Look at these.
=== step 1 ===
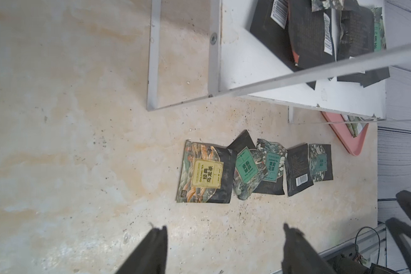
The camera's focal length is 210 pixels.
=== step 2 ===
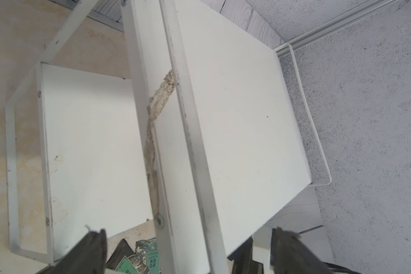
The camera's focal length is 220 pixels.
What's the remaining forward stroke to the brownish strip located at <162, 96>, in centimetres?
Approximately 6.4 cm

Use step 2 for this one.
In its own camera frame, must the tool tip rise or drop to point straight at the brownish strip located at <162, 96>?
Up

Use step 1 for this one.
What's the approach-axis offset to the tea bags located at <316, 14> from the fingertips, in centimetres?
Approximately 14.4 cm

